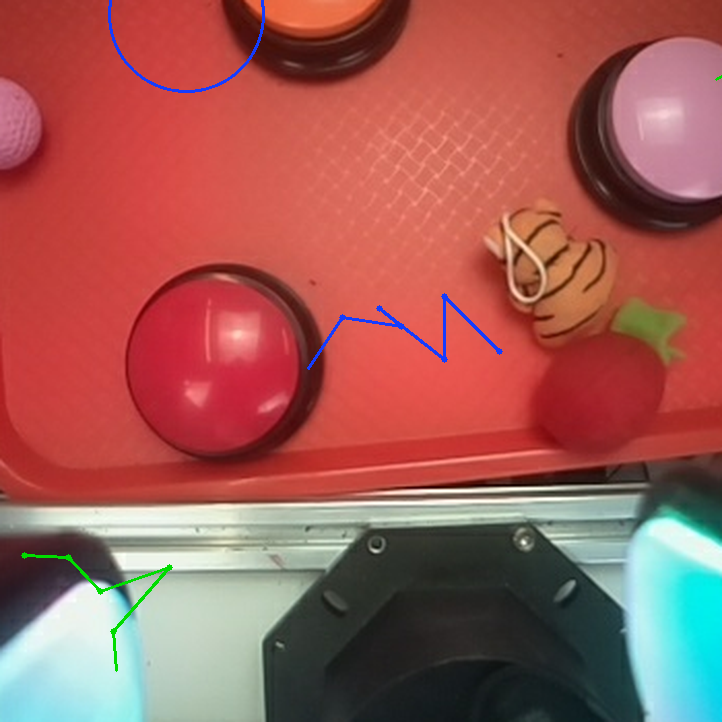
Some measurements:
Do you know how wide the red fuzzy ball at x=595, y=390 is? Roughly 4.7 centimetres.
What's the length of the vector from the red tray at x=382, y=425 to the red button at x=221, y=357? Roughly 8.0 centimetres.
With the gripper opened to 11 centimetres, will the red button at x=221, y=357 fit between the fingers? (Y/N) Y.
